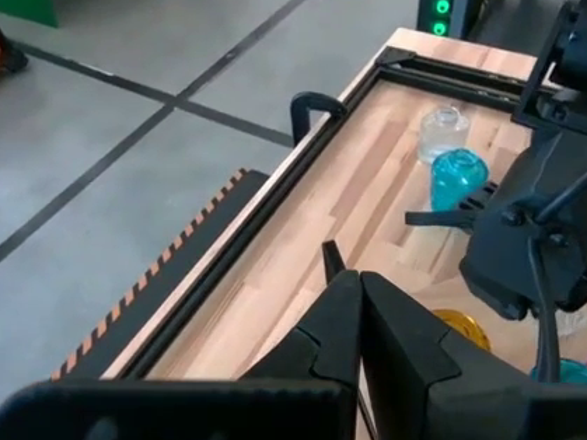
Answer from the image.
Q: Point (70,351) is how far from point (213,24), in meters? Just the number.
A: 2.10
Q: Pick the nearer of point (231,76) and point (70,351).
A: point (70,351)
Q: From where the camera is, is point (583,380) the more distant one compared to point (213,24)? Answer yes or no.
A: no
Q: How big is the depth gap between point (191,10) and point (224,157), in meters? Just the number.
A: 0.92
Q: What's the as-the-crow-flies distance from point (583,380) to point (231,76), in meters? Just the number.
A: 2.35
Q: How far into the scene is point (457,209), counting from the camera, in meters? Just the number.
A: 0.40
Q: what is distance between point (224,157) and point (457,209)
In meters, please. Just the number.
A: 1.71
